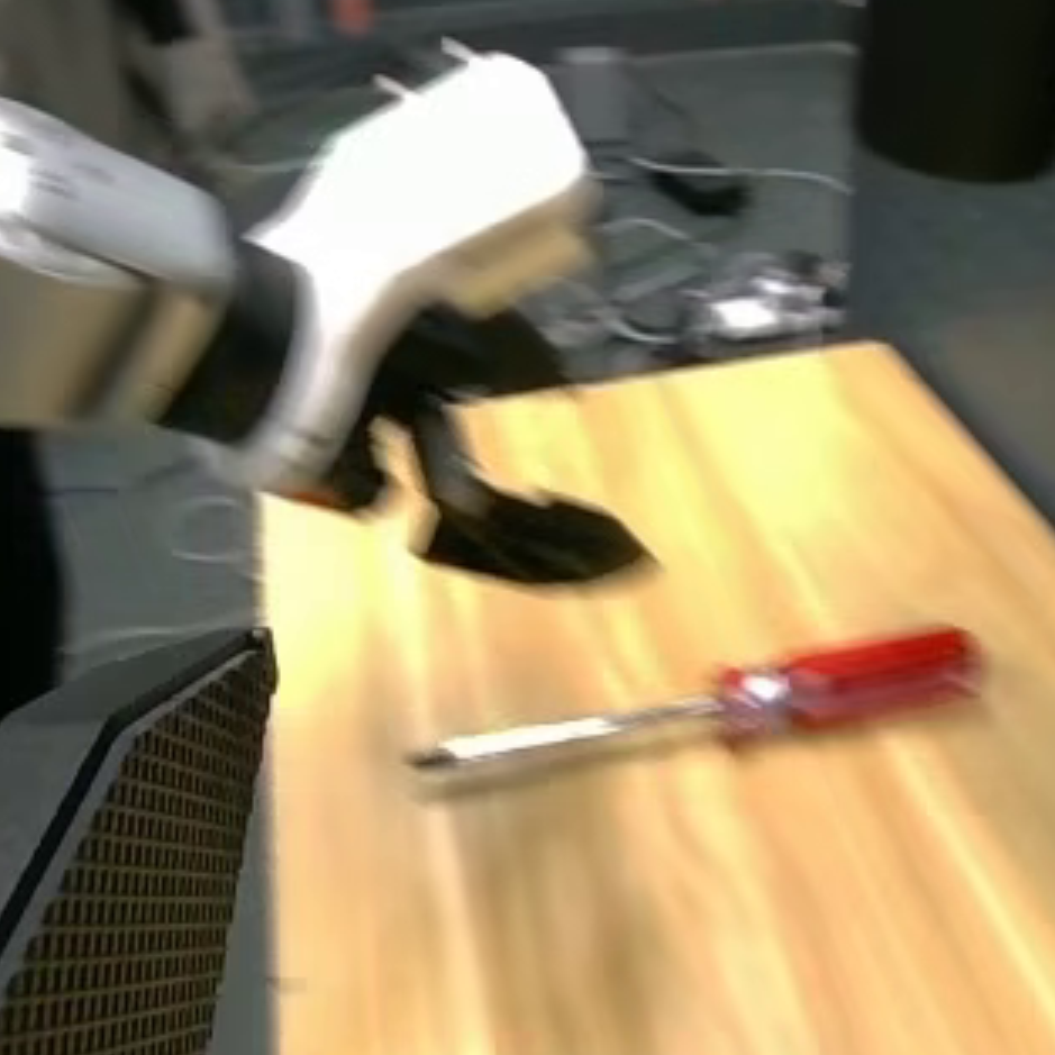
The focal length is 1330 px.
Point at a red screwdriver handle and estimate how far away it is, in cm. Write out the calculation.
Pixel: (928, 665)
Endpoints: (727, 708), (978, 658)
Size in pixels = √((978 − 727)² + (708 − 658)²) = 256 px
True size ≈ 8.1 cm
Depth = focal length × true size / size in pixels = 1330 × 8.1 / 256 = 42.1 cm
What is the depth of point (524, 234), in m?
0.307
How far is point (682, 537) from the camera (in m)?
0.492
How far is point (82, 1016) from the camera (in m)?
0.067
